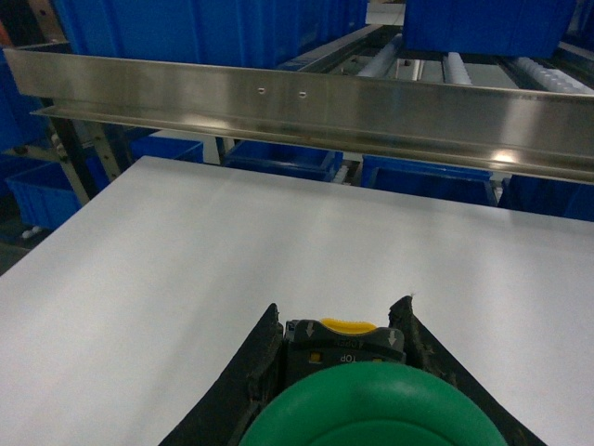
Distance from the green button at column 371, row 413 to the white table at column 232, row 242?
~17.6 in

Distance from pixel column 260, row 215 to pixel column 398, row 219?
~7.7 in

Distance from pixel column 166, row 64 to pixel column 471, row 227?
~18.3 in

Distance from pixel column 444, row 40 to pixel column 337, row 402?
~37.2 in

